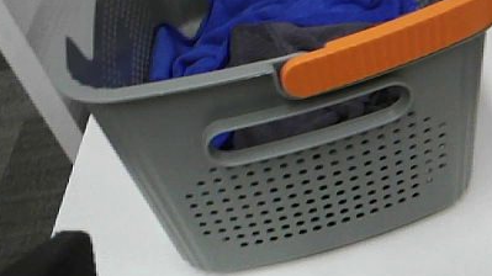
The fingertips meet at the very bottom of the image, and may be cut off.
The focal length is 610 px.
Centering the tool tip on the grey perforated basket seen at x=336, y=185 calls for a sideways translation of 0.9 in to the right.
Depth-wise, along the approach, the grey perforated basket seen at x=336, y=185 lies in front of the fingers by 9.8 in.
